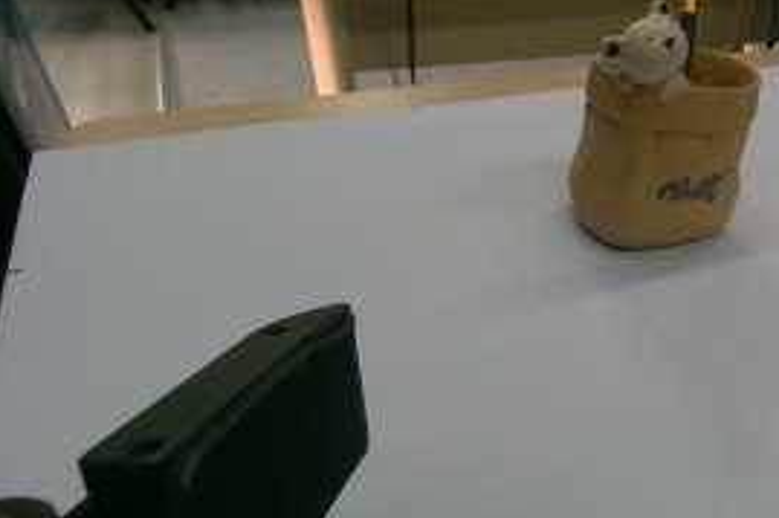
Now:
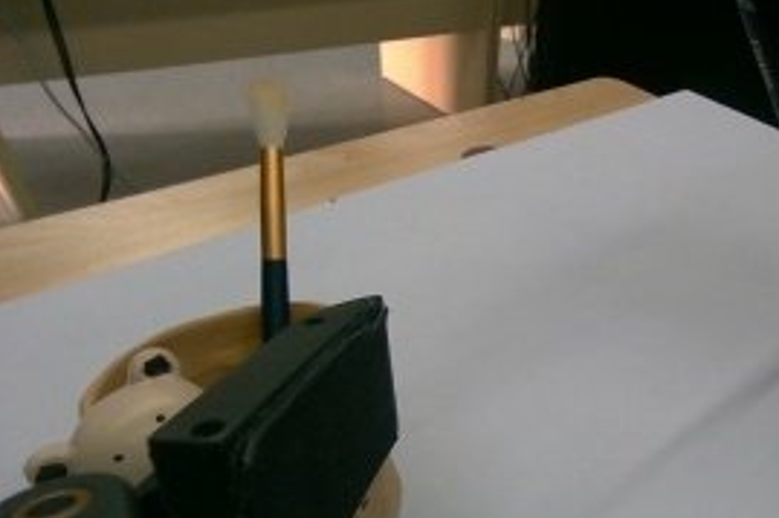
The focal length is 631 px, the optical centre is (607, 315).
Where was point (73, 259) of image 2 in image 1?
[487, 98]
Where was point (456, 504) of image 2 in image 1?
[766, 226]
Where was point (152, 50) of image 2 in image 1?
[466, 49]
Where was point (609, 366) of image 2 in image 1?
out of view
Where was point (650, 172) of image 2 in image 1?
out of view
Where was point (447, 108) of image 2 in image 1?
hidden
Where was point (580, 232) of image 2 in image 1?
out of view
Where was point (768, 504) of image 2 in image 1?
out of view
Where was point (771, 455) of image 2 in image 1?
out of view
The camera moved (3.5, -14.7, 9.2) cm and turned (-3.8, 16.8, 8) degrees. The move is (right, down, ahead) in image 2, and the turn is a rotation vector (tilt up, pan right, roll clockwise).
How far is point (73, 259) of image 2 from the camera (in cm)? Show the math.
In image 1: (487, 98)
Lens distortion: small
Corrected for the turn = (487, 98) rotated by (3.8, -16.8, -8) degrees = (233, 57)
Disparity in y = 57 - 259 = -202 px
Pixels from centre = 57 - 315 = -258 px
Depth = (focal length * move down - pixels from centre * move ahead) / disparity = (631 * (-14.7) - (-258) * 9.2) / (-202) = (-9275.7 - (-2373.6)) / (-202) = -6902.1 / (-202) = 34.2 cm
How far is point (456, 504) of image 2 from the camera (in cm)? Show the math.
In image 1: (766, 226)
Lens distortion: small
Corrected for the turn = (766, 226) rotated by (3.8, -16.8, -8) degrees = (562, 177)
Disparity in y = 177 - 504 = -327 px
Pixels from centre = 177 - 315 = -138 px
Depth = (focal length * move down - pixels from centre * move ahead) / disparity = (631 * (-14.7) - (-138) * 9.2) / (-327) = (-9275.7 - (-1269.6)) / (-327) = -8006.1 / (-327) = 24.5 cm
